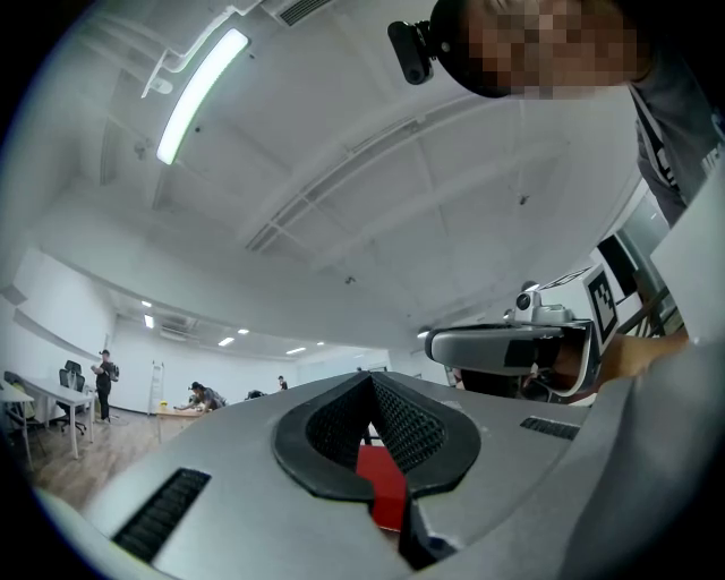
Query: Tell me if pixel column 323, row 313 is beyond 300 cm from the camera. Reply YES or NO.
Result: YES.
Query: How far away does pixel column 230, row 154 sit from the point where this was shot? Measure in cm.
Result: About 135.2 cm.
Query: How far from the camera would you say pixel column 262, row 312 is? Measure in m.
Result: About 2.575 m.
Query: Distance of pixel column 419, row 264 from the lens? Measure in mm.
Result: About 4496 mm.
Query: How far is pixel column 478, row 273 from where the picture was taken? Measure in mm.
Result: About 5255 mm.
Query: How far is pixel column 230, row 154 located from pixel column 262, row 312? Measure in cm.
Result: About 230.1 cm.
